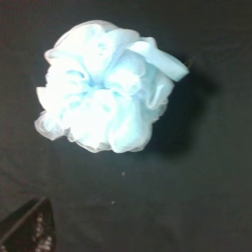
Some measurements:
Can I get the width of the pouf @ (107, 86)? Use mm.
It measures about 135 mm.

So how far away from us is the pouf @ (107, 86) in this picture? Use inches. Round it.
Roughly 13 in from the viewpoint.

